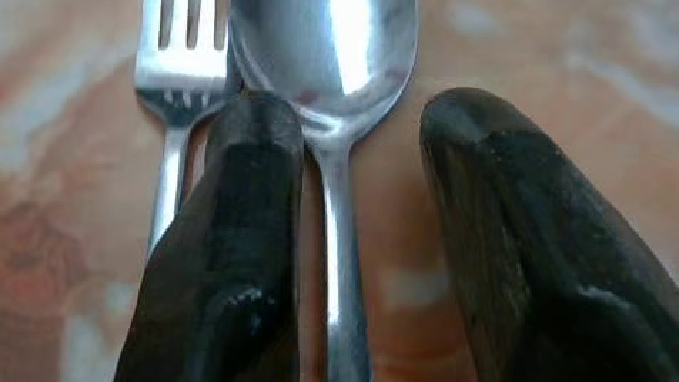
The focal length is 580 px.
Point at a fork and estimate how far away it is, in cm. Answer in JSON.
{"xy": [183, 83], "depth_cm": 11.7}
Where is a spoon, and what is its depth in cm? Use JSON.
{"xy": [323, 9], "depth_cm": 12.2}
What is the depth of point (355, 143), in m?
0.113
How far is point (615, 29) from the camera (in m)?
0.140
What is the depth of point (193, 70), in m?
0.119
